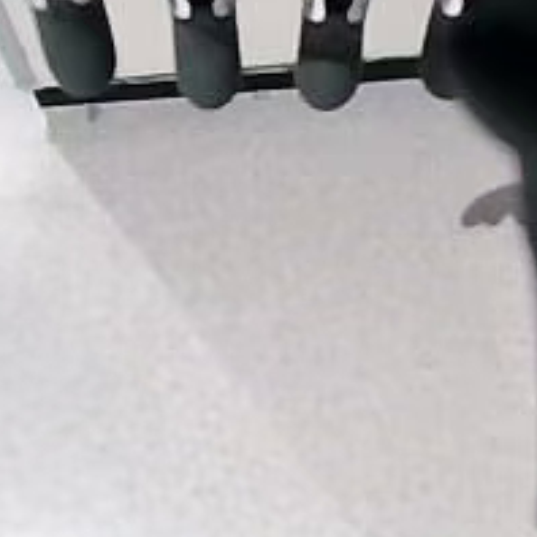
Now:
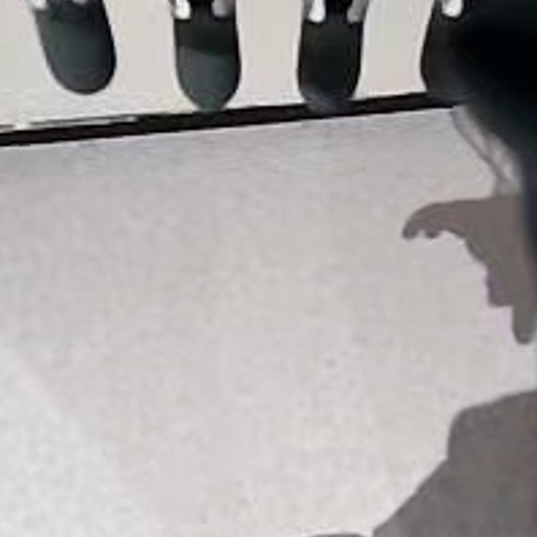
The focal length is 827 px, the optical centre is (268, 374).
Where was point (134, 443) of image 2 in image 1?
[307, 415]
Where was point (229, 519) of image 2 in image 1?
[409, 503]
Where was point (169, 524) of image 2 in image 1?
[344, 505]
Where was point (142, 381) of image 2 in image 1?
[317, 349]
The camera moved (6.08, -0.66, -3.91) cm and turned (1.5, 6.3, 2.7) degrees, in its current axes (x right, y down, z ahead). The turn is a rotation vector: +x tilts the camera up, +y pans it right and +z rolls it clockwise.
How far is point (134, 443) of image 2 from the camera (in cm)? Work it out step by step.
Same point in image 1: (307, 415)
Lens distortion: small
Corrected for the turn = (307, 415) rotated by (-1.5, -6.3, -2.7) degrees = (218, 437)
Parallax in x = 218 - 134 = 84 px
Pixels from centre = 218 - 268 = -50 px
Depth = (focal length * move right - pixels from centre * move ahead) / parallax = (827 * 6.08 - (-50) * (-3.91)) / 84 = (5028.16 - 195.5) / 84 = 4832.66 / 84 = 57.5 cm
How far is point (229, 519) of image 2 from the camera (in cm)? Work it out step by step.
Same point in image 1: (409, 503)
Lens distortion: small
Corrected for the turn = (409, 503) rotated by (-1.5, -6.3, -2.7) degrees = (324, 519)
Parallax in x = 324 - 229 = 95 px
Pixels from centre = 324 - 268 = 56 px
Depth = (focal length * move right - pixels from centre * move ahead) / parallax = (827 * 6.08 - 56 * (-3.91)) / 95 = (5028.16 - (-218.96)) / 95 = 5247.12 / 95 = 55.2 cm
